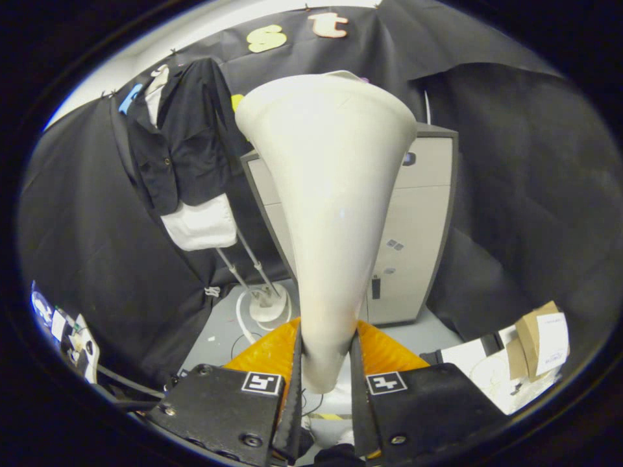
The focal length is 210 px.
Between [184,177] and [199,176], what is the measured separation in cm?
6.9

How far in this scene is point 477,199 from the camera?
564 mm

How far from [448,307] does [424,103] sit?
1.126 m

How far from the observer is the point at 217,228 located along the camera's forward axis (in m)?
0.646

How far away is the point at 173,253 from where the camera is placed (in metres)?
1.271

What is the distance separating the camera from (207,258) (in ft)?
4.401

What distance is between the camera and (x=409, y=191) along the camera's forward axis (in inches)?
18.30

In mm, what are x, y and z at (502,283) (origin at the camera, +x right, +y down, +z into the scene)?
(696, 209, 499)

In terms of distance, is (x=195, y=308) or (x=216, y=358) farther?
(x=195, y=308)

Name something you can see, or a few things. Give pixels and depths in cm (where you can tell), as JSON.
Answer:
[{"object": "steamer", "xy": [327, 194]}, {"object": "dark jacket", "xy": [181, 143], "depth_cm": 49.6}, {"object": "white shirt", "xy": [200, 224], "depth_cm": 64.5}, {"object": "grey cabinet", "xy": [421, 227], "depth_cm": 51.6}]

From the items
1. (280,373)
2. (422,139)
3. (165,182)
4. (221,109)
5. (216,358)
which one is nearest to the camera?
(280,373)

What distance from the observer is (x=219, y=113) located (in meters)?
0.484

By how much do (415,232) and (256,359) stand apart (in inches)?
21.72

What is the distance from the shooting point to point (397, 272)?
616 mm

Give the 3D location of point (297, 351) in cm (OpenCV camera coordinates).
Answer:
(-0.9, 7.3, 9.6)

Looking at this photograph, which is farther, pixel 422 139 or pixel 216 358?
pixel 216 358

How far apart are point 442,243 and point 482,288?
0.378 metres

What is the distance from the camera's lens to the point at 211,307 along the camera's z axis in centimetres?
130.3
